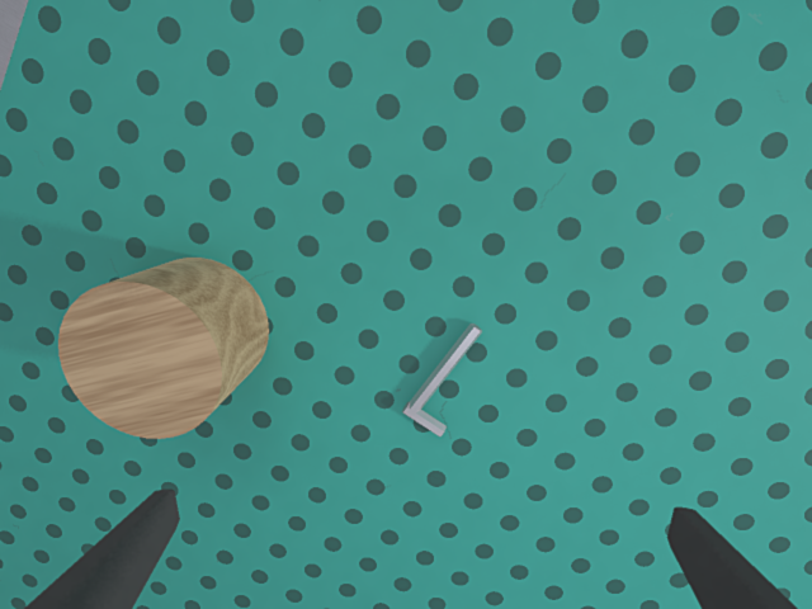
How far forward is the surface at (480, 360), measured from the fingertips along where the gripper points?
104 mm
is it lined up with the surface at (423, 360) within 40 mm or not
yep
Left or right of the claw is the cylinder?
left
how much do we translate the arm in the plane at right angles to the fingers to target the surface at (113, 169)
left 123 mm; up 59 mm
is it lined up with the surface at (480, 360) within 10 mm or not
nope
